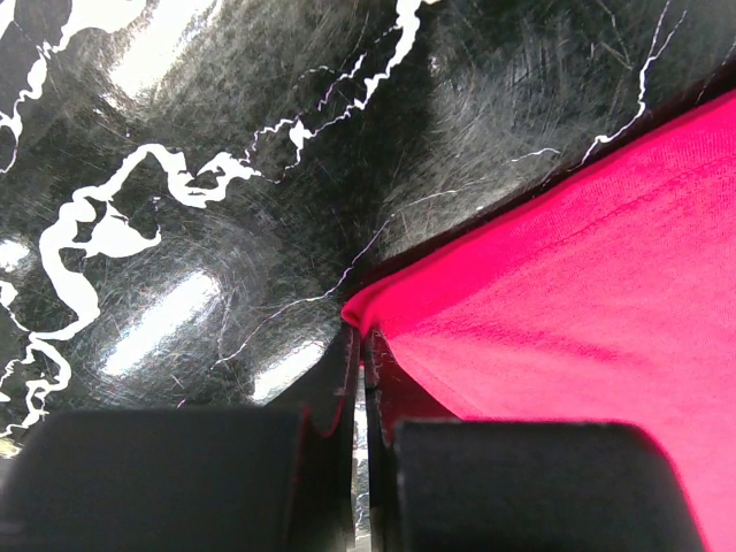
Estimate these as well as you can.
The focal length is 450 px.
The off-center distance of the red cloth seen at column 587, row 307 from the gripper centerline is 7.3 centimeters right.
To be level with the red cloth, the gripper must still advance 0.6 centimeters.
